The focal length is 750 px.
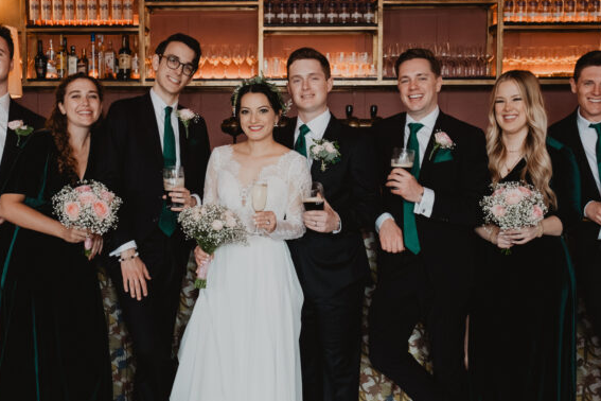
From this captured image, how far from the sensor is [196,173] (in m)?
3.11

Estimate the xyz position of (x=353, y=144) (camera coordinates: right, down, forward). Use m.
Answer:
(0.20, -0.21, 2.92)

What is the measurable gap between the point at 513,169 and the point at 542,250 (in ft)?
1.10

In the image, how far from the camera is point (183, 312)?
3298mm

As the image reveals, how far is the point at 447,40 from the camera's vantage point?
625 cm

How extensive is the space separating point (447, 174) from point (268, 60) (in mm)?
3273

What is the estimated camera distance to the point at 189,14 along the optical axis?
612cm

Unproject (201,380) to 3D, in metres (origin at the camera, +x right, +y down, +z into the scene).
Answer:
(-0.38, 0.70, 2.86)

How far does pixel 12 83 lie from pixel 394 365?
11.8 ft

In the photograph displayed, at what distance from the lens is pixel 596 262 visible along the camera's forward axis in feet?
9.64

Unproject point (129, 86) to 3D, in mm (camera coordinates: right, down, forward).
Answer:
(-1329, -887, 5798)

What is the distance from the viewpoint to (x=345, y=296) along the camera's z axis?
2910mm

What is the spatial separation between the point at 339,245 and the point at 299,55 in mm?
745

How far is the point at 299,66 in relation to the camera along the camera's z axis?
2.89 m

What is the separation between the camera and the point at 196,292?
326cm

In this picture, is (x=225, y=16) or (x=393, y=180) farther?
(x=225, y=16)

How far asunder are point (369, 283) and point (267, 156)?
2.52 feet

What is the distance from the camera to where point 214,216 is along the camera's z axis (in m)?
2.69

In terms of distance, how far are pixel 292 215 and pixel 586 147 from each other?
3.86 ft

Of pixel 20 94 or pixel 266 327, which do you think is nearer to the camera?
pixel 266 327

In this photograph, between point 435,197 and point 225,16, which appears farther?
point 225,16
